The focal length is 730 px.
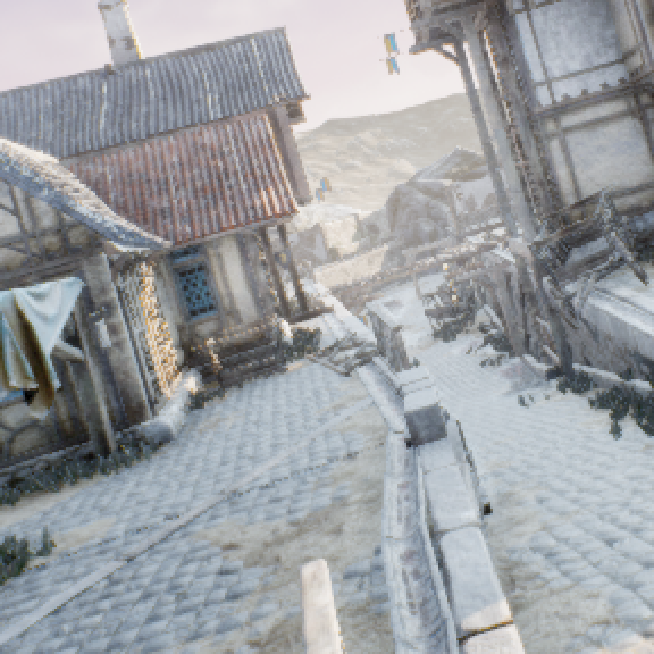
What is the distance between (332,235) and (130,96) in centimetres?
3444

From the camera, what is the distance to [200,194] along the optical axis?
18663 mm

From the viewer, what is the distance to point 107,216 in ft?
52.3

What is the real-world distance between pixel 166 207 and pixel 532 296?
9.95m

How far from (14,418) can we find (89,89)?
1458 centimetres

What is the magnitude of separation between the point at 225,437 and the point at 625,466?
6.33 meters

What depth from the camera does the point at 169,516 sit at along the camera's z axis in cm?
944

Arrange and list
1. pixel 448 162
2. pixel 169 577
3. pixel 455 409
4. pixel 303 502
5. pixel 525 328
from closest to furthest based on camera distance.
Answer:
pixel 169 577 → pixel 303 502 → pixel 455 409 → pixel 525 328 → pixel 448 162

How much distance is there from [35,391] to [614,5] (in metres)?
13.9

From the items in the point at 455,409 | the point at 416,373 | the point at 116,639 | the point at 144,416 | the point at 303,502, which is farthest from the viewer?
the point at 455,409

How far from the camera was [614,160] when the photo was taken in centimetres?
1604

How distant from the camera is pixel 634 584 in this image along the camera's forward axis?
5.52m

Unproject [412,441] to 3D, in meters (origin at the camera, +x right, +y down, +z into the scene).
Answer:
(0.99, 1.21, 8.39)

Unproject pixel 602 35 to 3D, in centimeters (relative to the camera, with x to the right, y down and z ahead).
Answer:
(649, -685, 1557)

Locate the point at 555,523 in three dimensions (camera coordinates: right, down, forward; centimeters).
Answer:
(233, 192, 755)

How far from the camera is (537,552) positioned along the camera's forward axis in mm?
6938

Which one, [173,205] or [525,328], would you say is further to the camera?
[525,328]

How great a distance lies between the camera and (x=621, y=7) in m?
14.5

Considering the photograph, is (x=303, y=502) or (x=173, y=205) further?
(x=173, y=205)

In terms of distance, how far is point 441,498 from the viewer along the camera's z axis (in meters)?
6.86

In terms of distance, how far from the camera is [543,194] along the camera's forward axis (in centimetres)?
1654

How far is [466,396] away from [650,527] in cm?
1526

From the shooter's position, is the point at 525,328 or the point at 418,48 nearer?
the point at 418,48
